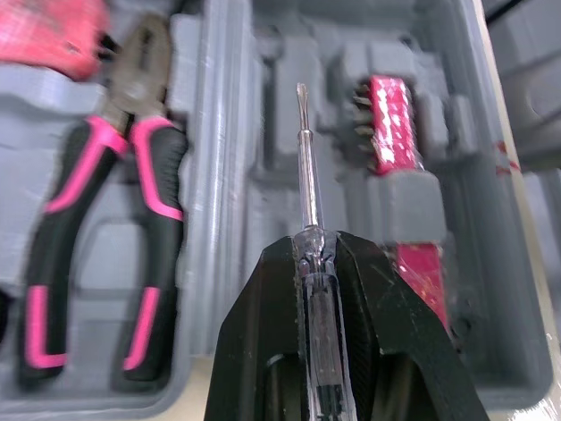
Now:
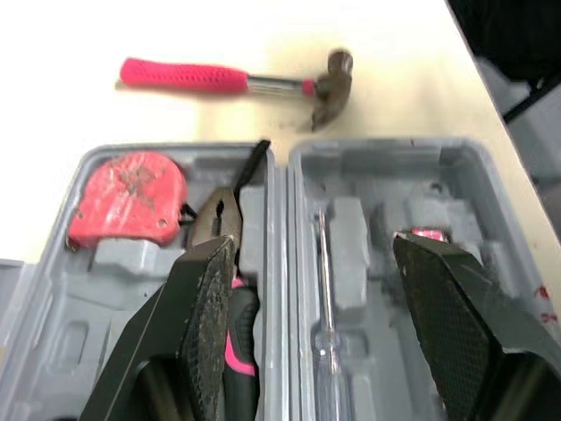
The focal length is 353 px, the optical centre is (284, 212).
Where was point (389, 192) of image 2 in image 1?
[352, 38]
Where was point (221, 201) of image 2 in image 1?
[148, 30]
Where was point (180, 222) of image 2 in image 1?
[100, 53]
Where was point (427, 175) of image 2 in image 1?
[397, 25]
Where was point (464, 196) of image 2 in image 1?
[435, 49]
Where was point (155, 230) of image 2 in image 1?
[65, 58]
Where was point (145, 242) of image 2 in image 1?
[52, 73]
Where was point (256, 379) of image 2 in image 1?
[181, 223]
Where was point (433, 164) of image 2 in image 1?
[405, 9]
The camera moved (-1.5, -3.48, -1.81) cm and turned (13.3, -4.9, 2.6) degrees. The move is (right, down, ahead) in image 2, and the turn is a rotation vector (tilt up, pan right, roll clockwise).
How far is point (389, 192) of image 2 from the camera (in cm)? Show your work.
Match in image 1: (352, 38)
Lens distortion: small
Without the rotation = (352, 38) rotated by (-13.3, 4.9, -2.6) degrees = (371, 125)
Disparity in y = 125 - 192 = -67 px
Pixels from centre = 125 - 212 = -87 px
Depth = (focal length * move down - pixels from centre * move ahead) / disparity = (353 * (-3.48) - (-87) * (-1.81)) / (-67) = (-1228.44 - 157.47) / (-67) = -1385.91 / (-67) = 20.7 cm
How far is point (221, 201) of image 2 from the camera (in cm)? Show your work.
Match in image 1: (148, 30)
Lens distortion: small
Without the rotation = (148, 30) rotated by (-13.3, 4.9, -2.6) degrees = (186, 132)
Disparity in y = 132 - 201 = -69 px
Pixels from centre = 132 - 212 = -80 px
Depth = (focal length * move down - pixels from centre * move ahead) / disparity = (353 * (-3.48) - (-80) * (-1.81)) / (-69) = (-1228.44 - 144.8) / (-69) = -1373.24 / (-69) = 19.9 cm
